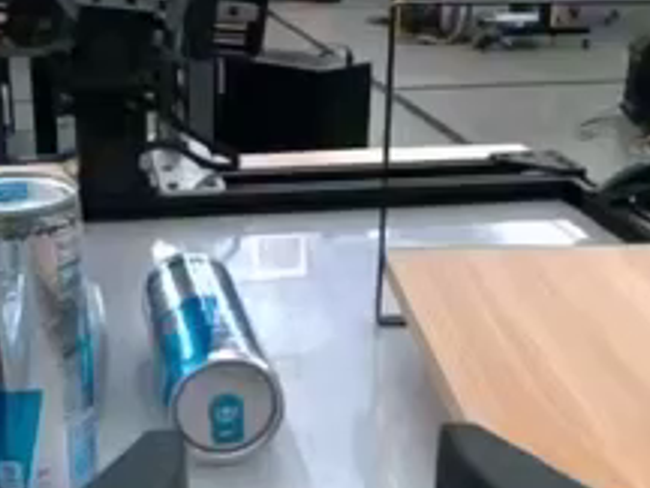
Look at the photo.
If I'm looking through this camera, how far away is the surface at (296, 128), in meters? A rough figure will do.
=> 2.95
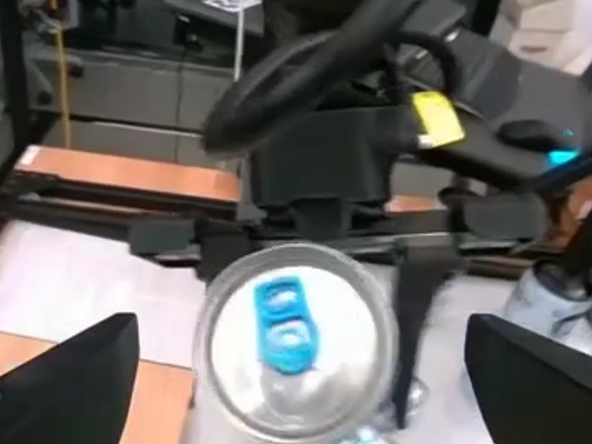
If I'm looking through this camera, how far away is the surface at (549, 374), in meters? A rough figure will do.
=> 0.08
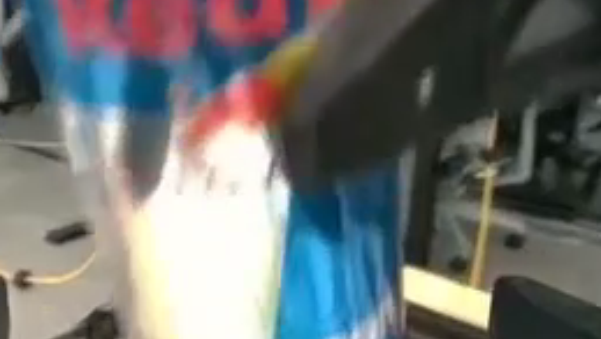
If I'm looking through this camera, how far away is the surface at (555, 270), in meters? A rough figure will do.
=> 2.80
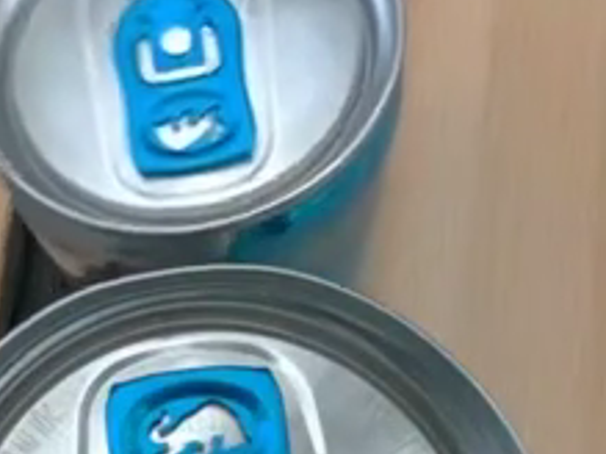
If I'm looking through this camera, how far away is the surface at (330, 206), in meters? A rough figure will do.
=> 0.11
